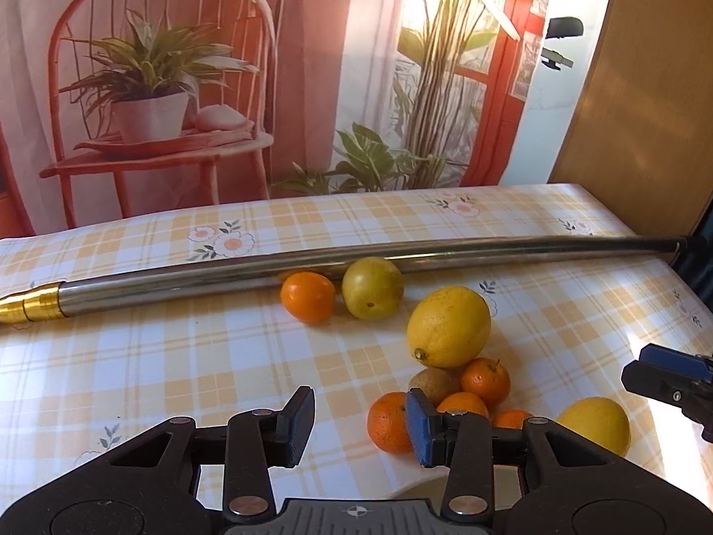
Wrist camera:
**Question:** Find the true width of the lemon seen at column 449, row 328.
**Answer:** 5.6 centimetres

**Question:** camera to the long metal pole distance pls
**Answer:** 27.0 centimetres

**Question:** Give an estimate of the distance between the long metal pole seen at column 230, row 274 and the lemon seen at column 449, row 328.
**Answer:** 16.3 centimetres

